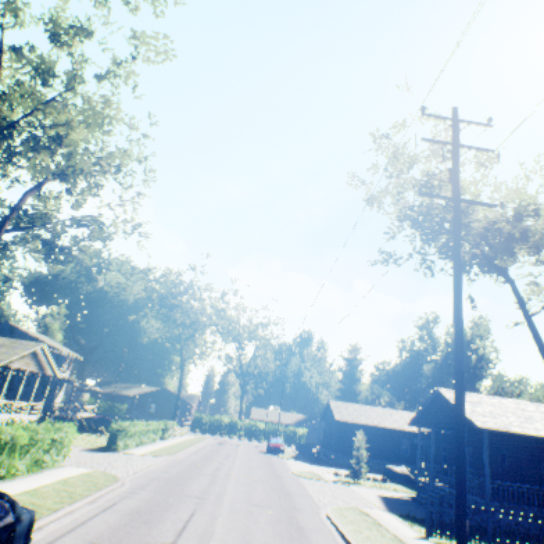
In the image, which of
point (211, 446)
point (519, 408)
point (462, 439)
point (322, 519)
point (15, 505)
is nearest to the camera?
point (15, 505)

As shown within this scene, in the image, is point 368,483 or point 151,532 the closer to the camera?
point 151,532

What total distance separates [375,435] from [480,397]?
24.5 m

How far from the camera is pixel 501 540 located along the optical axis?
18043 mm

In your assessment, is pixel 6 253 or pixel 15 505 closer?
pixel 15 505

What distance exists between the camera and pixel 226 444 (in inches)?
2273

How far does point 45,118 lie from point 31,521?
1452cm

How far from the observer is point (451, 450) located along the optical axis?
3867 centimetres

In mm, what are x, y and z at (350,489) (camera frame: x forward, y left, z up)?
(30132, -5200, -13843)

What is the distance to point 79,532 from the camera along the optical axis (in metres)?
12.7

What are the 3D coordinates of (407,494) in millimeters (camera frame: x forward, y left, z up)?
(31669, -9381, -15014)

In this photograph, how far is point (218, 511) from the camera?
57.8 feet

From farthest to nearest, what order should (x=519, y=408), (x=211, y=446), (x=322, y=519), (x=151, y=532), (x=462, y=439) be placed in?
(x=211, y=446)
(x=519, y=408)
(x=322, y=519)
(x=151, y=532)
(x=462, y=439)

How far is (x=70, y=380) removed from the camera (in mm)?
53456

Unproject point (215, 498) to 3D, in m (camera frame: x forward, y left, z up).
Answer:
(20.06, 2.29, -9.45)

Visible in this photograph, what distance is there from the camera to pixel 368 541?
51.0 ft

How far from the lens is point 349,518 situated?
1927 cm

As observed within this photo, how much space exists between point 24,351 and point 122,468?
16.6 meters

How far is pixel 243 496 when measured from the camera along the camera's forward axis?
2168 cm

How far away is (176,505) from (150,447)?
22.3m

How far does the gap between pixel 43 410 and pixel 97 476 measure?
3948cm

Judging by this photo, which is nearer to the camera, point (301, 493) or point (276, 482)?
point (301, 493)

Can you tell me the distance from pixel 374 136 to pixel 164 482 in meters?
20.8
